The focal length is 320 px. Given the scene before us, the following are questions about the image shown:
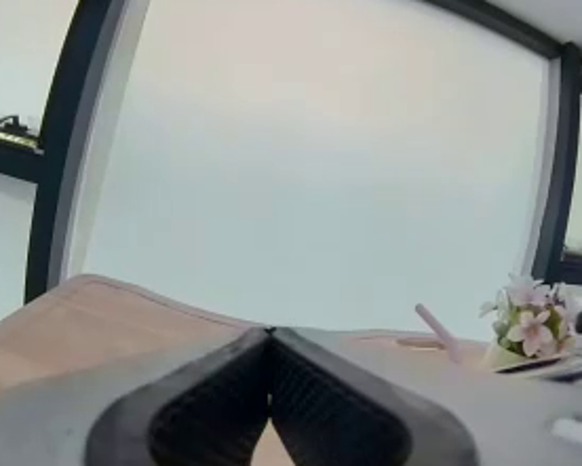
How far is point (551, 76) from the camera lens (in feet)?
3.289

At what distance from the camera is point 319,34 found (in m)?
0.862

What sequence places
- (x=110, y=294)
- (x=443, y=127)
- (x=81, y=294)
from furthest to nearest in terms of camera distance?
(x=443, y=127)
(x=110, y=294)
(x=81, y=294)

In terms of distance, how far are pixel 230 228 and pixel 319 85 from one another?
0.508m

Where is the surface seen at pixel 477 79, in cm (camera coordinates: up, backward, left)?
(52.7, -96.7, -67.7)

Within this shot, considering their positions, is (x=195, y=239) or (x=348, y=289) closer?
(x=195, y=239)

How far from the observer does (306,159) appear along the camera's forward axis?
923 millimetres

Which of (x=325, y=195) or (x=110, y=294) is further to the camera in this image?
(x=325, y=195)

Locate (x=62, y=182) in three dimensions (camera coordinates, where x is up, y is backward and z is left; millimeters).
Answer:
(119, -736, 618)

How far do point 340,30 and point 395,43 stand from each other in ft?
0.628

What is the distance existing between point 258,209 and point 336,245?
0.264 metres

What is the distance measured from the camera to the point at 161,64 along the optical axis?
81.2 centimetres

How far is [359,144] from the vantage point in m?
0.939

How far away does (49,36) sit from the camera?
77.9cm

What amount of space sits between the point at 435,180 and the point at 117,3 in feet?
3.726

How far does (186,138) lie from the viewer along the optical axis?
86.3 centimetres

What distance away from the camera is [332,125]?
3.008 ft

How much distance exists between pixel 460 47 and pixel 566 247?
94.4 cm

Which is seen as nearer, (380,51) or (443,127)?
(380,51)

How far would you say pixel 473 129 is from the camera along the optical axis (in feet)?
3.260

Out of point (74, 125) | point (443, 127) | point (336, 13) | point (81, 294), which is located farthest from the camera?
point (443, 127)

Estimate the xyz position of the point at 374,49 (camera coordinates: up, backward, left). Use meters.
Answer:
(0.577, -0.895, -0.274)

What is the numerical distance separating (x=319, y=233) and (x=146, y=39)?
0.798 metres
